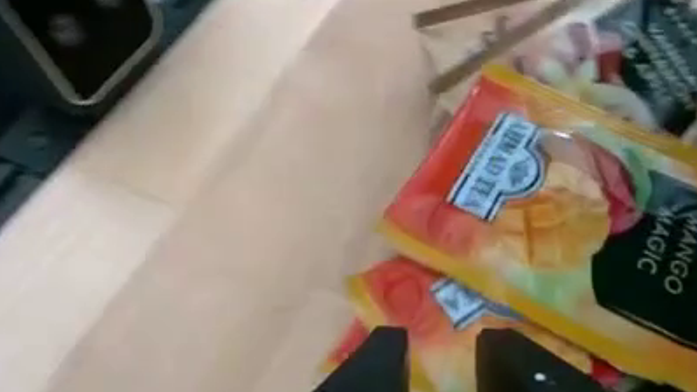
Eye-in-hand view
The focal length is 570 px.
> What is the depth value of the orange sachet near (568, 223) in centimeters?
12.8cm
> Give the depth of pixel (144, 310) relative to the camera. In centimeters, please.
14.9cm
> Give me the depth of pixel (464, 2). In centimeters, please.
18.9cm
> So how far away from us is pixel (485, 291) in this picture in centimeters?
12.3cm
> In this photo, does pixel (114, 83) lie less than 10cm from the point the shot was taken from? (yes/no)
no
